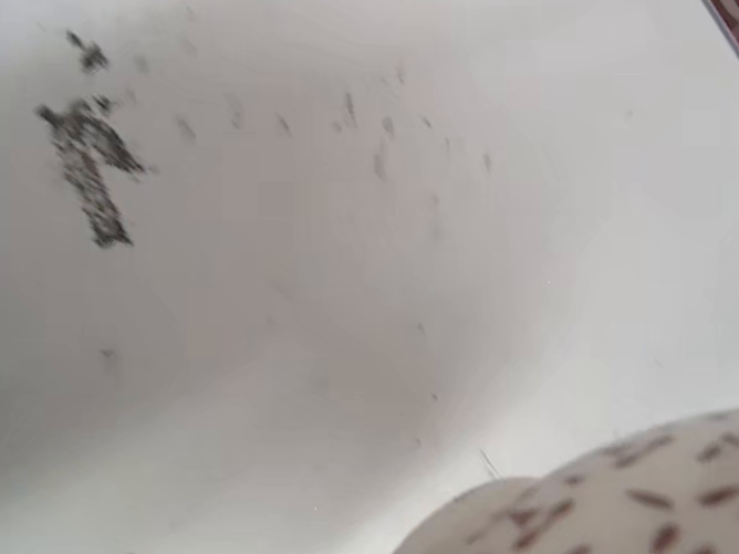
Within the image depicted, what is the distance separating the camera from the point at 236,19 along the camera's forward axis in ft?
0.864

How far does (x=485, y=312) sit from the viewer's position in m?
0.264

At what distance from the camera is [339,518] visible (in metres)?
0.221

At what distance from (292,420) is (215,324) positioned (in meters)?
0.036

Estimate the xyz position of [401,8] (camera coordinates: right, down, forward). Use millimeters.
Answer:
(11, -95, 293)

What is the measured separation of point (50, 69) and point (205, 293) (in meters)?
0.082

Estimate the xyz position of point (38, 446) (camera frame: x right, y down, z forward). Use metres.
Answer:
(-0.090, 0.043, 0.195)

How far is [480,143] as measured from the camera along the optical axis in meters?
0.287

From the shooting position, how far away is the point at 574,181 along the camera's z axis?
29.8 cm

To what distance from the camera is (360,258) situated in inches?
9.93

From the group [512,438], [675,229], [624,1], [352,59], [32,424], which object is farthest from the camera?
[624,1]

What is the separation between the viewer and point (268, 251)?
0.788ft

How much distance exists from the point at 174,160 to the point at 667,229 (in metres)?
0.196

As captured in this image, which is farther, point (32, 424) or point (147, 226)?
point (147, 226)

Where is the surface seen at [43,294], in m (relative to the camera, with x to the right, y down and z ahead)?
(-0.094, 0.005, 0.209)

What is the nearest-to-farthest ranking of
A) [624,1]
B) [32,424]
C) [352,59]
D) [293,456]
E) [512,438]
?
[32,424]
[293,456]
[512,438]
[352,59]
[624,1]

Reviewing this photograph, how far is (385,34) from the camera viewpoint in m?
0.286

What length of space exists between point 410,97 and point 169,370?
131 mm

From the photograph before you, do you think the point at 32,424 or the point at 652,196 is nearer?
the point at 32,424

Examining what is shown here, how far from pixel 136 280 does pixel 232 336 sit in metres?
0.033

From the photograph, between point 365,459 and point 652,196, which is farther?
point 652,196

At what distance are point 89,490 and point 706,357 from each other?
23.0 centimetres

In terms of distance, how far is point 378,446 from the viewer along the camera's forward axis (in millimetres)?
233
